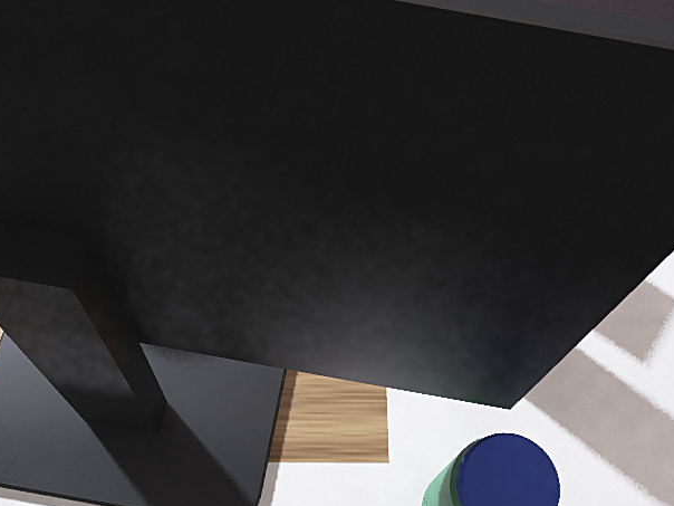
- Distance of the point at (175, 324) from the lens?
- 0.433 metres
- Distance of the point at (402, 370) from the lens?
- 0.438 metres
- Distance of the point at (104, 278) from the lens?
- 0.376 metres
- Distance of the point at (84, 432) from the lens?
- 0.574 metres
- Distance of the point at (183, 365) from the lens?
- 0.601 metres
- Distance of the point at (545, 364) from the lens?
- 0.394 metres
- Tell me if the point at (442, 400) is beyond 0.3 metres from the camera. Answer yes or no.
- Yes
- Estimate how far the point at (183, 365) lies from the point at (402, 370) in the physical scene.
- 0.225 metres
